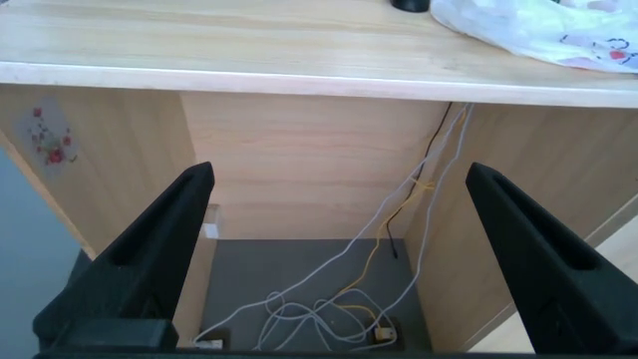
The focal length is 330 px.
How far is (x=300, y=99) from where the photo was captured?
2.724 ft

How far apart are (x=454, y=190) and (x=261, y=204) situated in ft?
1.96

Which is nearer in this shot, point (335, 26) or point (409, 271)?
point (335, 26)

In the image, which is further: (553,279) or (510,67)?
(510,67)

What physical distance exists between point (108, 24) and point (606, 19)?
1.535ft

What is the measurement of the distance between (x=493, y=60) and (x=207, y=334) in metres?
1.04

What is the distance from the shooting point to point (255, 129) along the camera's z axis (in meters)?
0.88

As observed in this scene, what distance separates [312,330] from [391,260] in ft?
1.24

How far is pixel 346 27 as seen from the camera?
1.186 feet

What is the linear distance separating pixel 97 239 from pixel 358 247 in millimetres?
890

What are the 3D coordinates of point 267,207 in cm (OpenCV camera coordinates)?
(-16.0, 6.4, 111.6)

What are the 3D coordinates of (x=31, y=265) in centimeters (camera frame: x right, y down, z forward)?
(-96.9, 26.0, 113.3)

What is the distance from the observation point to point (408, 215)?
117.0 centimetres

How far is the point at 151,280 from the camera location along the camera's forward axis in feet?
0.27

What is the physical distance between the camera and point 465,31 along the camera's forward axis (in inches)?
14.17

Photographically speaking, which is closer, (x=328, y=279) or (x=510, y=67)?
(x=510, y=67)

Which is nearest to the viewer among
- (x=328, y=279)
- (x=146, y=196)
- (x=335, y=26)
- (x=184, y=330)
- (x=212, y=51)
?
(x=212, y=51)

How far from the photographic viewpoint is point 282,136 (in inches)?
35.59

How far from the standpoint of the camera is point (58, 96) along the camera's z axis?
0.40 metres

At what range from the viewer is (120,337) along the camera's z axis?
6.2 cm

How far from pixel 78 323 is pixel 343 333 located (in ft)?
3.57

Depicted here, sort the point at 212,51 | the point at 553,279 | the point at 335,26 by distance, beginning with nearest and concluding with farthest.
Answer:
the point at 553,279 < the point at 212,51 < the point at 335,26

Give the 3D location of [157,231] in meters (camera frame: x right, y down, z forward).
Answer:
(-0.044, 0.012, 0.092)
